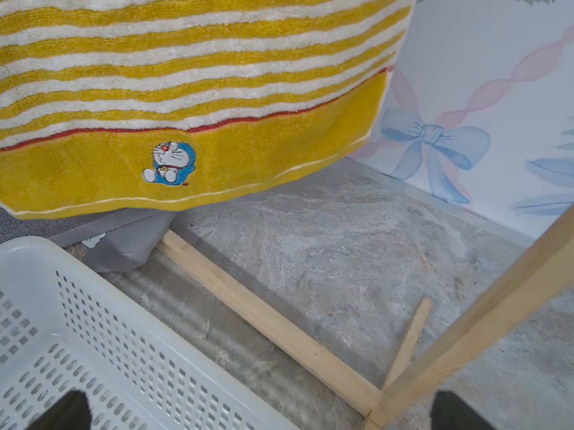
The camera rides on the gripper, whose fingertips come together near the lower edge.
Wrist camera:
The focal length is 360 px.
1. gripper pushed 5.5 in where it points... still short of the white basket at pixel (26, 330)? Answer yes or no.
yes
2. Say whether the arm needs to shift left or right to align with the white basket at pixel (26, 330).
left
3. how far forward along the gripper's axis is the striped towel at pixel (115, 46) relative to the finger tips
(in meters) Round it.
about 0.17 m
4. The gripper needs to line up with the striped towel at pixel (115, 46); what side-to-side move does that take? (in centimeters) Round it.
9 cm to the left
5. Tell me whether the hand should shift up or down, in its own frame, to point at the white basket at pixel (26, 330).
down
